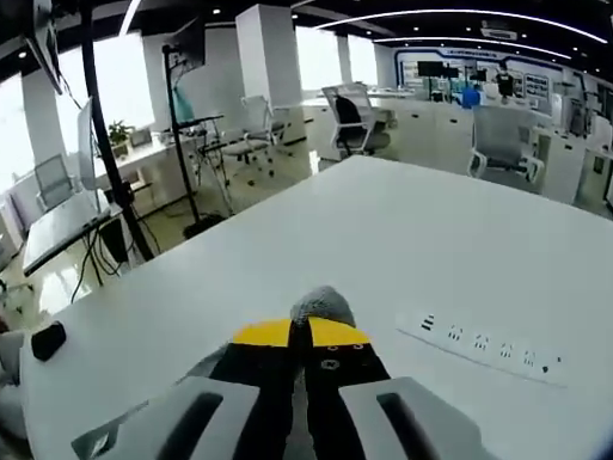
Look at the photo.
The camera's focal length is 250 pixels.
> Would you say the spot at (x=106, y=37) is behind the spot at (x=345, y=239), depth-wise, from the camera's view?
yes
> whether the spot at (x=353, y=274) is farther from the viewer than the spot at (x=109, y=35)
no
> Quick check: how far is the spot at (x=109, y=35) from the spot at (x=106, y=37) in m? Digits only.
0.06
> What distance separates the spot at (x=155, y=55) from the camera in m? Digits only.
3.06
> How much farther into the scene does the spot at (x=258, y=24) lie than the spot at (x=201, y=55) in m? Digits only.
1.91
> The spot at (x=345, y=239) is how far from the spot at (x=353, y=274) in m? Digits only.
0.10
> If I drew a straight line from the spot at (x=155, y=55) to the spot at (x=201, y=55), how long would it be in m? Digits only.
3.42
